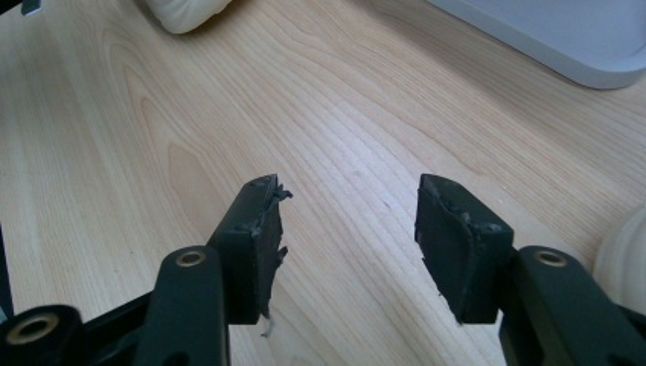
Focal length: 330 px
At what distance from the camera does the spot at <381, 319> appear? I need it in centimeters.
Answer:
That's 15.1 cm.
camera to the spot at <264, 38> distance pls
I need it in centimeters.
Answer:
The camera is 25.6 cm from the spot at <264, 38>.
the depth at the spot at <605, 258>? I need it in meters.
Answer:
It's roughly 0.134 m from the lens.
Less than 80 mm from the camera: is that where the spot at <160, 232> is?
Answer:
nope
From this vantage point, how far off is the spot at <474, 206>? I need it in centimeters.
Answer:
That's 7.9 cm.
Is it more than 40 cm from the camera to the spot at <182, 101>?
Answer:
nope
